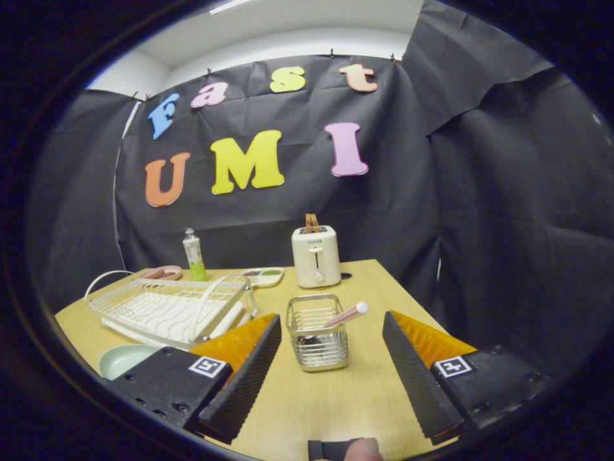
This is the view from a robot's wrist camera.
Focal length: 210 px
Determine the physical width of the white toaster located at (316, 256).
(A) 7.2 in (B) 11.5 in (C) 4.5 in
C
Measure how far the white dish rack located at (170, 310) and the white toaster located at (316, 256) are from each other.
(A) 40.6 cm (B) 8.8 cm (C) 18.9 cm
A
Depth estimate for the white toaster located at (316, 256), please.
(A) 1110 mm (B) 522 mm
B
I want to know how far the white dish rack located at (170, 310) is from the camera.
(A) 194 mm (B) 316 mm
B
